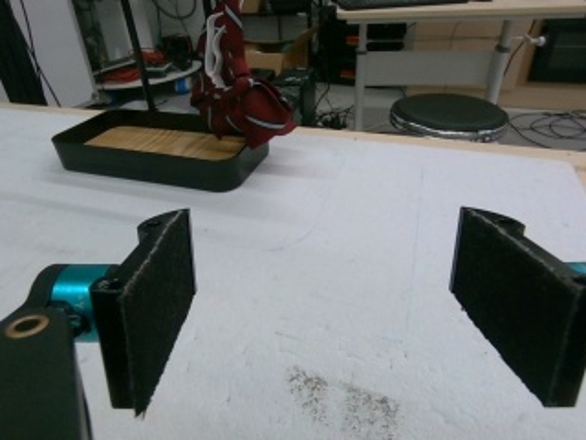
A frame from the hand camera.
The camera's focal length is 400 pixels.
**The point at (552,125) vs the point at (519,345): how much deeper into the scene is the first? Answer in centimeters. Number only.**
208.8

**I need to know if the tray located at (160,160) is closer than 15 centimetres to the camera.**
Nope.

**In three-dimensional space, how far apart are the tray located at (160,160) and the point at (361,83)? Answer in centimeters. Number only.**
163.1

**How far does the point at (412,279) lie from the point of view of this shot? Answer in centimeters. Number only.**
24.5

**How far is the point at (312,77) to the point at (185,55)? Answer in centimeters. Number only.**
166.0

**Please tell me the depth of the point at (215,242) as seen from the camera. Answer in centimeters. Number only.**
27.3

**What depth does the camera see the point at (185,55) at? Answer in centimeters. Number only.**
308.2

